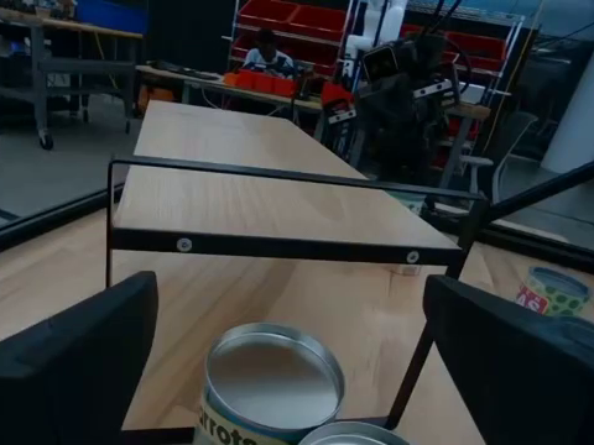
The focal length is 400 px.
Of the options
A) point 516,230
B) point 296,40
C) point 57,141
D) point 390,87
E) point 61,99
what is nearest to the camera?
point 390,87

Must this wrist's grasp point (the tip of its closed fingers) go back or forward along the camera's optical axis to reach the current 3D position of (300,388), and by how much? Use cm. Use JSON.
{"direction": "forward", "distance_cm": 7.8}

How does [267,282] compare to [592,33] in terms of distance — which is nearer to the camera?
[267,282]

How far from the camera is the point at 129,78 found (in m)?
3.980

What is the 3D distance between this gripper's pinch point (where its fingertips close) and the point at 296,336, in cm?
11.3

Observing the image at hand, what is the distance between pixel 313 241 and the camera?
0.705 ft

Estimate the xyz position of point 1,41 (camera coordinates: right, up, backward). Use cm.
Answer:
(-256.5, 157.9, -326.0)

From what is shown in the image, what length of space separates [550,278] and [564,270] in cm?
26.3

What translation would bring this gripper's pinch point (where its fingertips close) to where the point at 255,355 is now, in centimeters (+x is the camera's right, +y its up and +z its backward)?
(-2.2, -4.8, -9.2)

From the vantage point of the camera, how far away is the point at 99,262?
16.01 inches

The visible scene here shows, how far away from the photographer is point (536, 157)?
5.010 meters

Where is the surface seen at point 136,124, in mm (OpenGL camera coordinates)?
(-1879, 1152, -4550)

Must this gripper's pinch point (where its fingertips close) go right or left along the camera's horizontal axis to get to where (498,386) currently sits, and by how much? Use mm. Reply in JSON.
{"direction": "right", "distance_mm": 40}

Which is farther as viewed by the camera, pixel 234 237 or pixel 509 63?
pixel 509 63

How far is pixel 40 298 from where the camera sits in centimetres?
33.6

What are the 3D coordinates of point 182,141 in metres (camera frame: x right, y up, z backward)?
(-0.106, 0.074, -0.361)

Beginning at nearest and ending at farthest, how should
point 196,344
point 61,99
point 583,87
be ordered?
point 196,344 → point 61,99 → point 583,87

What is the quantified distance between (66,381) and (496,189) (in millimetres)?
3551

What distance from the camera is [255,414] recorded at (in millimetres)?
168

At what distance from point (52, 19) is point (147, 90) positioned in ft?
4.832

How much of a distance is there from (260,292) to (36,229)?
262mm

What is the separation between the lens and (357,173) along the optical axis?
0.370 m

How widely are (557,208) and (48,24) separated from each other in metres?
4.816

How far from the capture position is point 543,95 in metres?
4.863

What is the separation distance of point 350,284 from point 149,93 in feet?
15.382

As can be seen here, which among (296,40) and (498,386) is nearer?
(498,386)

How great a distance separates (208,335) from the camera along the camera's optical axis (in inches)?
13.59
